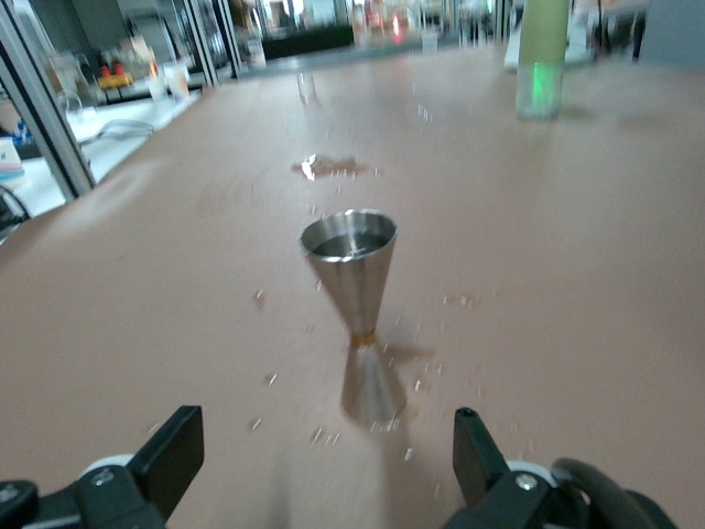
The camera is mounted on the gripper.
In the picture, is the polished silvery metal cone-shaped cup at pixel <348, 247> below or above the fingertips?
The polished silvery metal cone-shaped cup at pixel <348, 247> appears above the fingertips in the picture.

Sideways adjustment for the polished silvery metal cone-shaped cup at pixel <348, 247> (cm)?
It's 0.6 centimeters right.

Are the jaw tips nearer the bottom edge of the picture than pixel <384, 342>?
Yes.

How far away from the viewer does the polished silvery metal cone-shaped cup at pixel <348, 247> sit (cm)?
About 22.1 centimeters from the camera.

